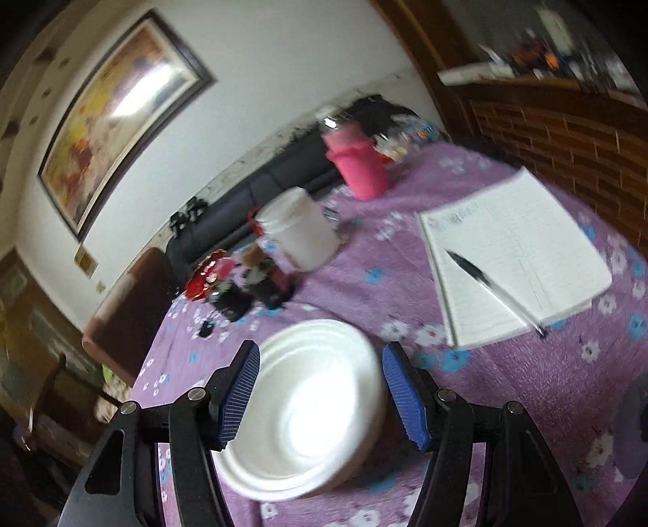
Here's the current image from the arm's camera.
Along the viewing direction, how far away is the pen at x=486, y=284? I need it in m. Format: JSON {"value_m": 0.189}
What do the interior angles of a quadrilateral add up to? The interior angles of a quadrilateral add up to 360 degrees.
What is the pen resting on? An open notebook
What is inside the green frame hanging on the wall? The frame on the wall is dark, not green, and it holds a picture with yellow and reddish colours.
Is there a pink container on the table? Yes, a bright pink container stands toward the far end of the table.
For this image, determine the depth of the notebook at x=514, y=251. I need it in m. Format: JSON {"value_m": 0.189}
